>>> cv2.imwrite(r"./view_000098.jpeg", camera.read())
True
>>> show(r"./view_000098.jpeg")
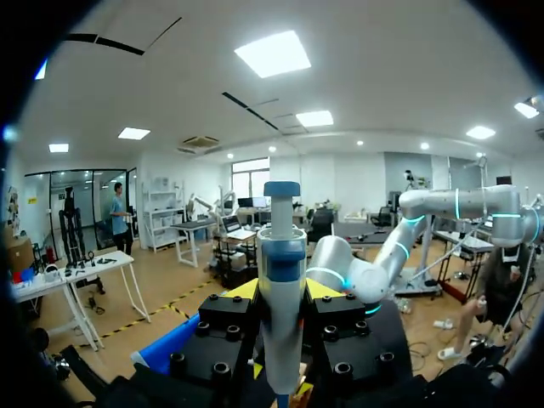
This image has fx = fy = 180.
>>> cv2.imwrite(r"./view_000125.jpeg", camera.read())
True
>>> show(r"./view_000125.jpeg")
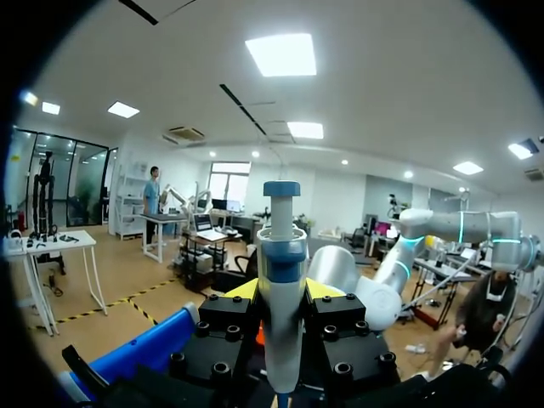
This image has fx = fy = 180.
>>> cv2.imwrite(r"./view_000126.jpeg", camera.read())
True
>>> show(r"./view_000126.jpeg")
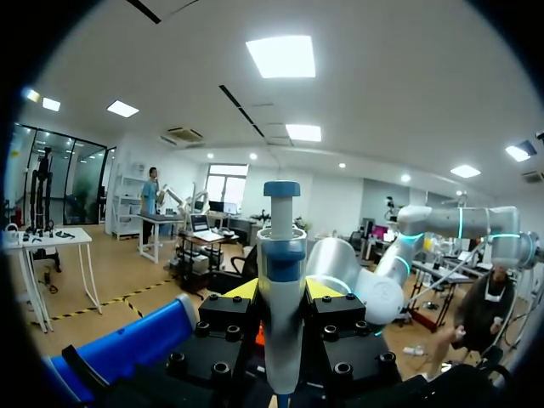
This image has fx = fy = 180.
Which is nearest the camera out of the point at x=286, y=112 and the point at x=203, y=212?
The point at x=286, y=112.
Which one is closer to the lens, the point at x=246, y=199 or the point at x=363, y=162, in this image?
The point at x=363, y=162.
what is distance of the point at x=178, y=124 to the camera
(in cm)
287cm.
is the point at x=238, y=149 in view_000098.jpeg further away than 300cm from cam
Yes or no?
Yes.
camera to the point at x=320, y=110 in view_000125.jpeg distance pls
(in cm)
225cm.
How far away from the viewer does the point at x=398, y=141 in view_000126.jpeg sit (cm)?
246cm.
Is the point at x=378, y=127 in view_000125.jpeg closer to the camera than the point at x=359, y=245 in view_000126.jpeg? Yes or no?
Yes.
